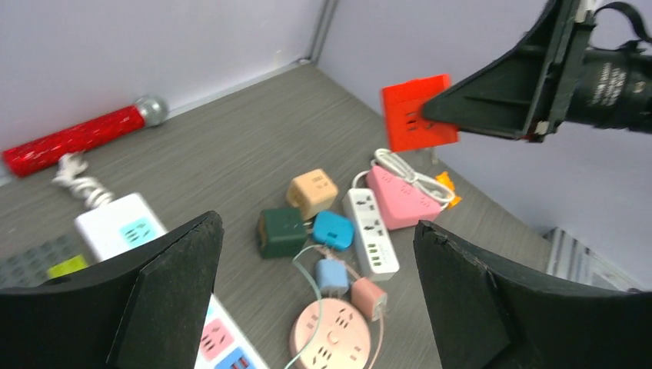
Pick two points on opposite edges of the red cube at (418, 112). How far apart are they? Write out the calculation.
True size: about 5.9 cm
Endpoints: (414, 79), (424, 148)
Size in pixels = sqrt((424 - 414)^2 + (148 - 79)^2) = 70 px
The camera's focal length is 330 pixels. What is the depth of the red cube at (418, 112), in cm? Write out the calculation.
Depth = focal length * true size / size in pixels = 330 * 5.9 / 70 = 27.8 cm
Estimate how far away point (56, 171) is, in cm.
47.0
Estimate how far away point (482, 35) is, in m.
0.646
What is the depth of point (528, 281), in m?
0.076
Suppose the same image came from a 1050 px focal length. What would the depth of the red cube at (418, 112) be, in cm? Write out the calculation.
Depth = focal length * true size / size in pixels = 1050 * 5.9 / 70 = 88.5 cm
